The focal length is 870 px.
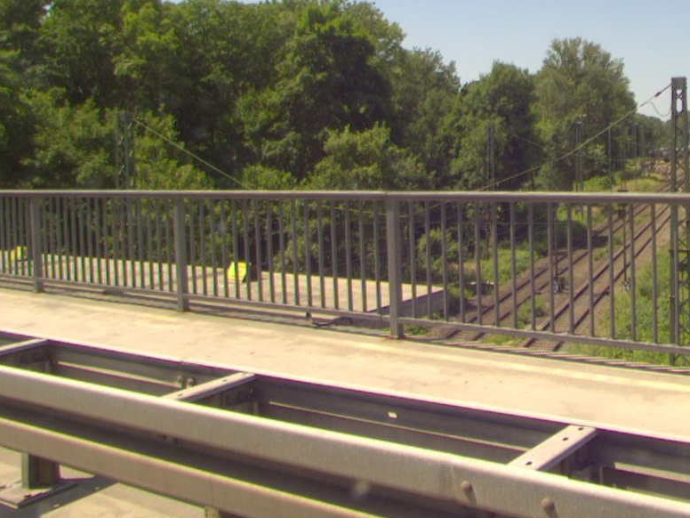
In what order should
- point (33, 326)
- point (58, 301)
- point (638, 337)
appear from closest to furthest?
point (33, 326) < point (58, 301) < point (638, 337)

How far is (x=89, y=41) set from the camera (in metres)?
65.2

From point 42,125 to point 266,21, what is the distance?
3284cm

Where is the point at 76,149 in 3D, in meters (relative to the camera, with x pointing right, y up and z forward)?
(-14.65, 5.92, 51.25)

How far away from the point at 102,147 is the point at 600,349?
100 ft

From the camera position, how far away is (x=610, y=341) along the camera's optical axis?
39358mm

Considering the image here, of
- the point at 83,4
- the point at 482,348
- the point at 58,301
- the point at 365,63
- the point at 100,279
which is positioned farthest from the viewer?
the point at 365,63

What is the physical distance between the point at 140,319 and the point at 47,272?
6.94 ft

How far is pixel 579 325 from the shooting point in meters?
46.6

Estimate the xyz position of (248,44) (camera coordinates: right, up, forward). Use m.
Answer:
(-7.94, 17.43, 74.52)

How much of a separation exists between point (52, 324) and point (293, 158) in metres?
61.9

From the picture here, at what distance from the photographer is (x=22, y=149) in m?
55.6

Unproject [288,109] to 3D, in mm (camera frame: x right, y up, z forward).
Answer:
(-4281, 11189, 69060)

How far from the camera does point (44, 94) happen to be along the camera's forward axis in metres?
57.6

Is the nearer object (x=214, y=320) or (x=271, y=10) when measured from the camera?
(x=214, y=320)

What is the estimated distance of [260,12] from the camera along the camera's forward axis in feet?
241

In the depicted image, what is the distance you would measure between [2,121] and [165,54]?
13963mm

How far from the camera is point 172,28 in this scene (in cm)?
6901

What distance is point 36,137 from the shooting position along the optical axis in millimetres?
51416

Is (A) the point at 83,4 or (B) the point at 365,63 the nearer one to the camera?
(A) the point at 83,4

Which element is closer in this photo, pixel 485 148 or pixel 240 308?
pixel 240 308

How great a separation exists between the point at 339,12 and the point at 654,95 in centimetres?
5388

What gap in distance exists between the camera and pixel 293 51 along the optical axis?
69.9m
